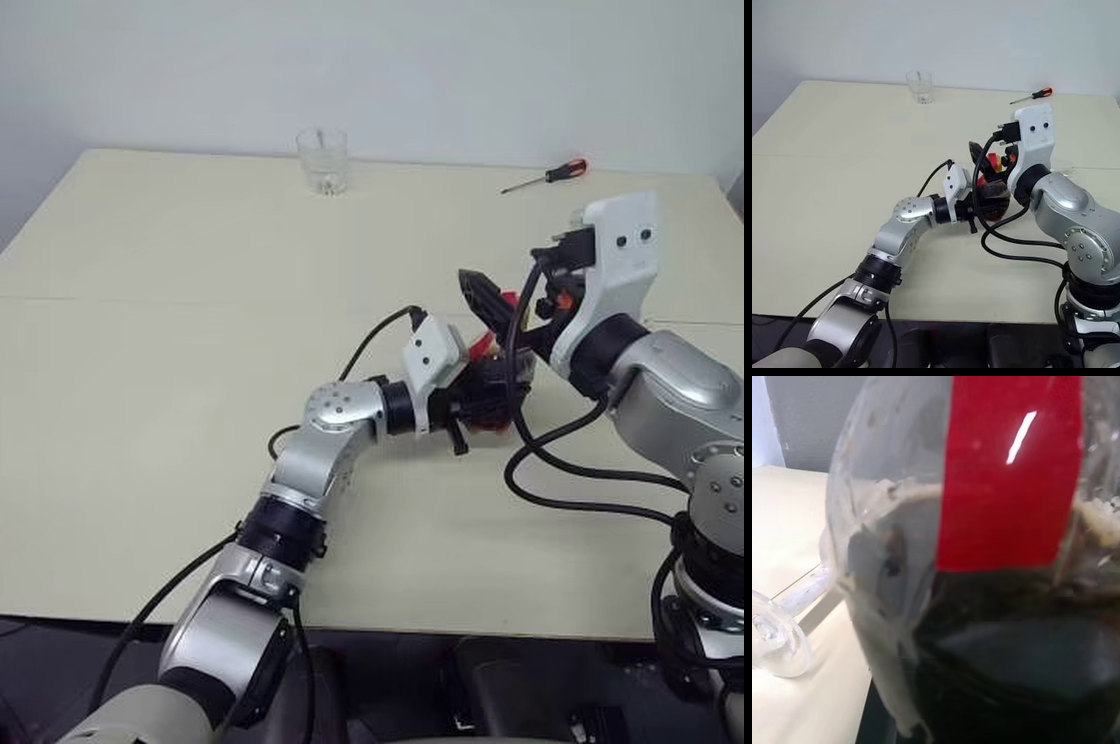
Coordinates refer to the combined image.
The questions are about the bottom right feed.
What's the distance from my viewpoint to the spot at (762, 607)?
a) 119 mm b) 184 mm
b) 184 mm
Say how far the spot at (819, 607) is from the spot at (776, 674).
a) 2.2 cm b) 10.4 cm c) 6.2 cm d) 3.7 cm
c) 6.2 cm
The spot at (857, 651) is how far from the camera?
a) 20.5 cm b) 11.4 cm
a) 20.5 cm
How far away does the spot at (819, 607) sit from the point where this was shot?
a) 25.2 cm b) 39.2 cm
a) 25.2 cm
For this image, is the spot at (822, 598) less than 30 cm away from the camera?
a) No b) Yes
b) Yes
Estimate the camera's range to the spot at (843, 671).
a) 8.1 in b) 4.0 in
a) 8.1 in
